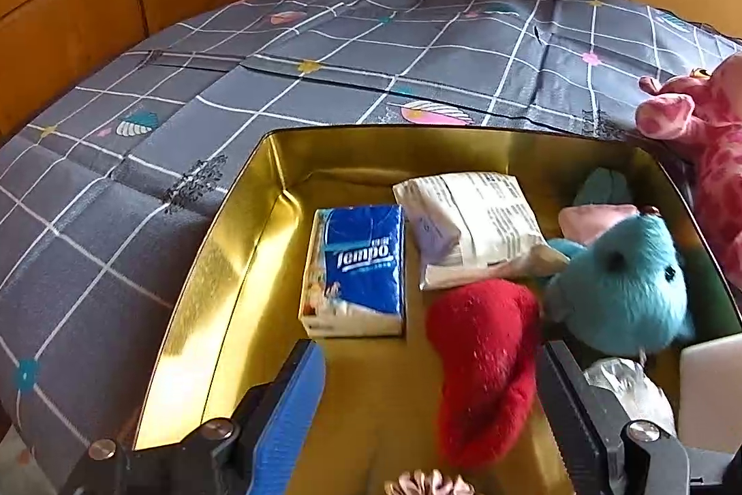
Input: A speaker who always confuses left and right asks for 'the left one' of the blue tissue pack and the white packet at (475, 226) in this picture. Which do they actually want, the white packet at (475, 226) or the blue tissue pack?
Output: The white packet
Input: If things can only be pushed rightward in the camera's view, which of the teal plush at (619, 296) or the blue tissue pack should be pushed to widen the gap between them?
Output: The teal plush
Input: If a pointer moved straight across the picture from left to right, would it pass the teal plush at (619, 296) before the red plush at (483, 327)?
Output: No
